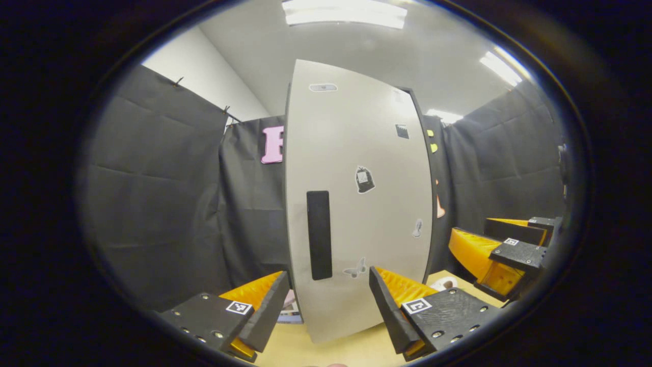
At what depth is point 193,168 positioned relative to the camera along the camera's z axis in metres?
0.806

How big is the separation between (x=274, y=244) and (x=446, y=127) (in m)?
1.757

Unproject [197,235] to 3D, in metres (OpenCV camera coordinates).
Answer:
(-0.810, 0.359, 0.753)

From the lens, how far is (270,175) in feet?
3.638

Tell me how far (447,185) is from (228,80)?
9.255 feet

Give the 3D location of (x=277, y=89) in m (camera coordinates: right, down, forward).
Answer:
(-0.804, -1.839, 2.249)

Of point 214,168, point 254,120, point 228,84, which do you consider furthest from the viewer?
point 228,84

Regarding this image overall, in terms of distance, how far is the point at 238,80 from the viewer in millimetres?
1718

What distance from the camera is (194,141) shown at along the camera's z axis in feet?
2.664

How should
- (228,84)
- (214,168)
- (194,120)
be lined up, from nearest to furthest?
(194,120)
(214,168)
(228,84)

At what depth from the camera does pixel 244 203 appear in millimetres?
1020

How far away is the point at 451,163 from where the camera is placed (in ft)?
3.168

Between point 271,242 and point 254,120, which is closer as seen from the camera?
point 271,242

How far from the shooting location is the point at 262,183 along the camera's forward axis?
1085 millimetres

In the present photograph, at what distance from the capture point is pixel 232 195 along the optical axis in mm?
1017

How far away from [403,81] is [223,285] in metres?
3.330

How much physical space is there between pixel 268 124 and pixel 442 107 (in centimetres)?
294.3

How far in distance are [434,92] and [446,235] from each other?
2441 mm

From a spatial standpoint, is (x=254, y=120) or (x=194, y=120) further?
(x=254, y=120)

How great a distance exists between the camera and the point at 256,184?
1076 millimetres

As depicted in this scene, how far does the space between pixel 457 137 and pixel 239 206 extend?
5.979ft

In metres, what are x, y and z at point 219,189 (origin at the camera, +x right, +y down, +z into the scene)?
(-0.780, 0.038, 1.020)

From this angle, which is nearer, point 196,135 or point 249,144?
point 196,135
